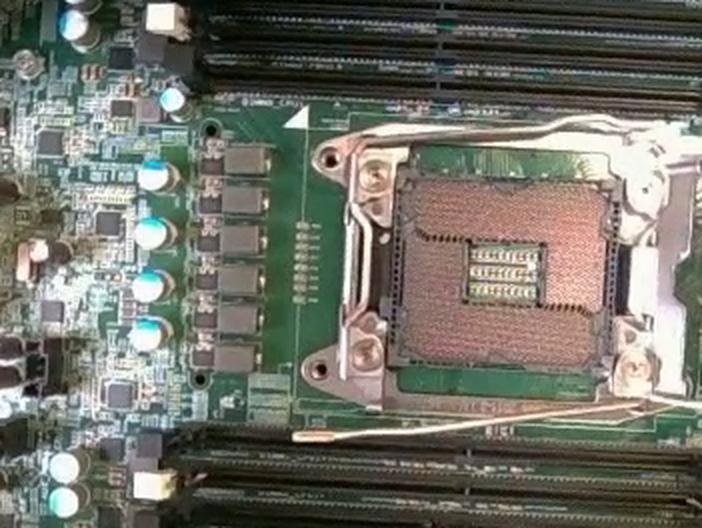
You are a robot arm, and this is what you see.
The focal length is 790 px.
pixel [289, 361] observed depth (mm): 210
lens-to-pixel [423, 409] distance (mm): 205
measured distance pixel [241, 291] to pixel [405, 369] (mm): 47
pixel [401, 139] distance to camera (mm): 206
